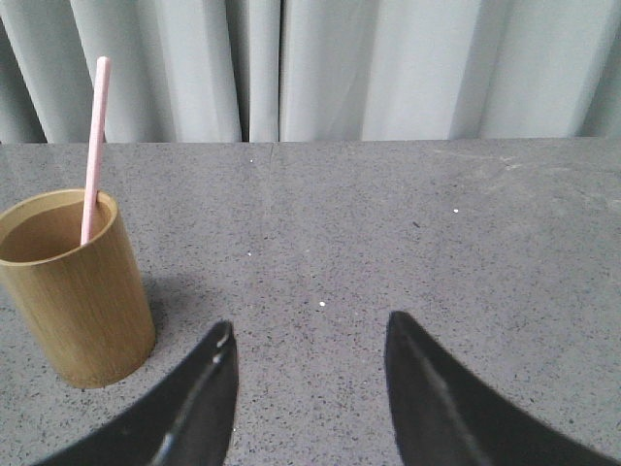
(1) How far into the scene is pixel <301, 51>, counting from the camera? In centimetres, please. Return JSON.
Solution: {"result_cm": 59.2}
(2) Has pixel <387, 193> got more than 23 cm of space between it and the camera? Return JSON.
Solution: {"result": true}
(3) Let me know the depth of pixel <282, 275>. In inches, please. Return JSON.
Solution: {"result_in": 18.0}
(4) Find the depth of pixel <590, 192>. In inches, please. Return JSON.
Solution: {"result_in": 22.1}
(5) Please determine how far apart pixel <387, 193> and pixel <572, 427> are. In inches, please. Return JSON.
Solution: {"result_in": 12.0}
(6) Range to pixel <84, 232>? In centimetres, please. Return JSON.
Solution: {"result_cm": 33.9}
